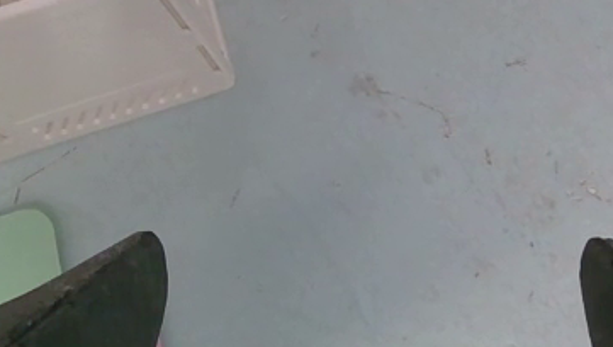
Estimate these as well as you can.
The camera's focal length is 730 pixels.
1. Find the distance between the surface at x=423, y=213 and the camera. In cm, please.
25.9
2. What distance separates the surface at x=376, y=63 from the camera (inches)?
10.8
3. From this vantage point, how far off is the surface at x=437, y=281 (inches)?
10.0
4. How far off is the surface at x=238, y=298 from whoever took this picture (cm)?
26.4
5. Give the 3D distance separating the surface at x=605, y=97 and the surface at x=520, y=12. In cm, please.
4.5
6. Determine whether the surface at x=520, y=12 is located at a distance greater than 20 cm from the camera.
Yes.
